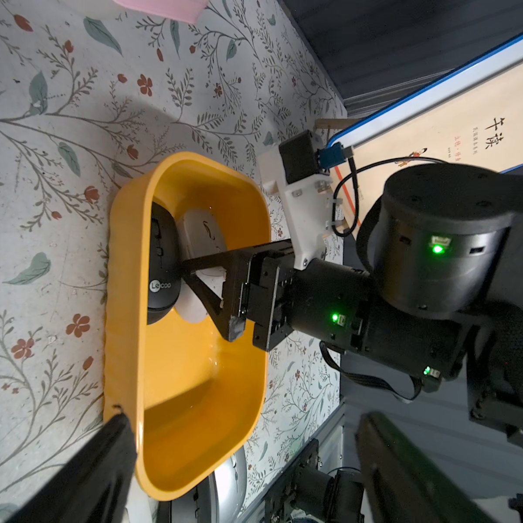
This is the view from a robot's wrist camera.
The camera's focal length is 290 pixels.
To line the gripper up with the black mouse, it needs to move 63 mm left.
